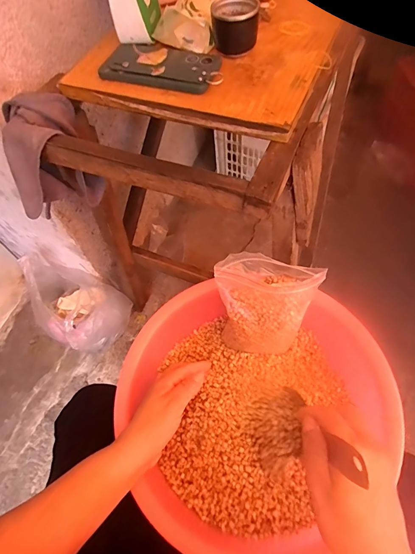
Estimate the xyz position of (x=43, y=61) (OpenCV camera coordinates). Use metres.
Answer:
(-0.282, -0.370, 0.578)

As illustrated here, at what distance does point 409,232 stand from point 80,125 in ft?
3.396

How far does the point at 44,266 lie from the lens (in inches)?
36.09

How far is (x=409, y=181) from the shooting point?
1.207 metres

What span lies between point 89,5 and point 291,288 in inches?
25.93

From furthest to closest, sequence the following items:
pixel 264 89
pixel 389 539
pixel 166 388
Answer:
pixel 264 89 → pixel 166 388 → pixel 389 539

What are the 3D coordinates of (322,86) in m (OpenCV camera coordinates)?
(0.168, -0.277, 0.489)

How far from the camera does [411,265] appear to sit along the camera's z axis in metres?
1.040

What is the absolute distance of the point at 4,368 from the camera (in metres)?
0.962

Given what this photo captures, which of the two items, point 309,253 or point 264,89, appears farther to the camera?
point 309,253

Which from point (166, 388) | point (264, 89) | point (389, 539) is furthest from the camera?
point (264, 89)

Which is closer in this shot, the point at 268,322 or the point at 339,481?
the point at 339,481

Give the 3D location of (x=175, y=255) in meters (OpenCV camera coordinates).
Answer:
(-0.108, -0.071, 1.121)

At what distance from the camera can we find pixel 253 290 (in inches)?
16.45

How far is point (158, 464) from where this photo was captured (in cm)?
41.7

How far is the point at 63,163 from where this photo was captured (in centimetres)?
46.8

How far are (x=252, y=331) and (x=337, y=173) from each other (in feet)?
3.582

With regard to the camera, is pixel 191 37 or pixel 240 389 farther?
pixel 191 37

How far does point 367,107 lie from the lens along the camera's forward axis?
55.84 inches

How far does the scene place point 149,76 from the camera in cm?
46.2

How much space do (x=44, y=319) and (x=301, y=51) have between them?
0.825 meters

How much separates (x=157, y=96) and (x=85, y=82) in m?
0.118

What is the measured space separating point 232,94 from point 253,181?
0.138m
